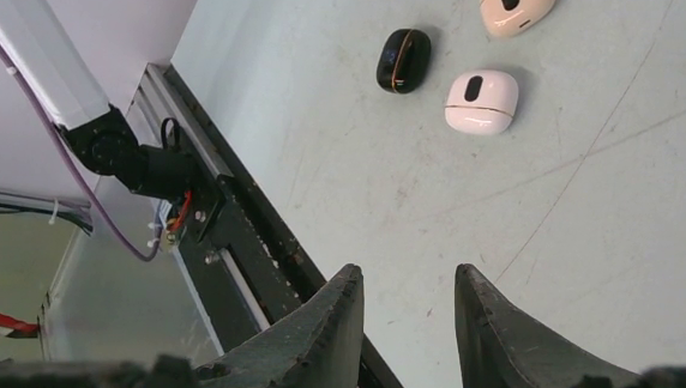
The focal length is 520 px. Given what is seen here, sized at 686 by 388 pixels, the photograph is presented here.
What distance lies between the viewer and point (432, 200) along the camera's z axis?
387mm

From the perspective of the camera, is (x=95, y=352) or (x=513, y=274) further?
(x=95, y=352)

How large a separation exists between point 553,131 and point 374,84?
7.39 inches

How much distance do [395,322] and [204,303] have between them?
0.290 metres

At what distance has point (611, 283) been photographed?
27.5cm

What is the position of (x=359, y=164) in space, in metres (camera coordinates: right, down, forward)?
(0.016, -0.025, 0.459)

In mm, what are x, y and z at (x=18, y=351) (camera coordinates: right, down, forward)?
(-628, 310, 1078)

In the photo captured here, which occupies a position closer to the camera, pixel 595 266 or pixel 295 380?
pixel 295 380

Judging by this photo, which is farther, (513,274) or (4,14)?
(4,14)

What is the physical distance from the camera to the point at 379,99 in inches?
17.93

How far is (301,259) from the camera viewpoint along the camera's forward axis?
513 mm

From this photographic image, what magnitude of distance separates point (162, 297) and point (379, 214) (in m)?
0.388

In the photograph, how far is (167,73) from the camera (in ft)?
2.840

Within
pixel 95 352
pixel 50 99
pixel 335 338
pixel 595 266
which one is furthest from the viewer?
pixel 95 352

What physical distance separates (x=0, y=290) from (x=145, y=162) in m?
0.800

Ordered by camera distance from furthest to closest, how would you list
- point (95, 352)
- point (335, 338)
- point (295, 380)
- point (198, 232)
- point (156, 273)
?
point (95, 352) > point (156, 273) > point (198, 232) > point (335, 338) > point (295, 380)

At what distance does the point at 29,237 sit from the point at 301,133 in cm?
90.3

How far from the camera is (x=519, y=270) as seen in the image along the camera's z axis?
0.319 metres

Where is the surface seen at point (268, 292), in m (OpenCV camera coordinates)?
(-0.072, 0.098, 0.521)

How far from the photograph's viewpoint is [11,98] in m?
0.849

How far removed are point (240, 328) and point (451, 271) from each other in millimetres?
267

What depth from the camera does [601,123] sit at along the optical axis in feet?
0.978

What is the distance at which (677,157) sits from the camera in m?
0.261
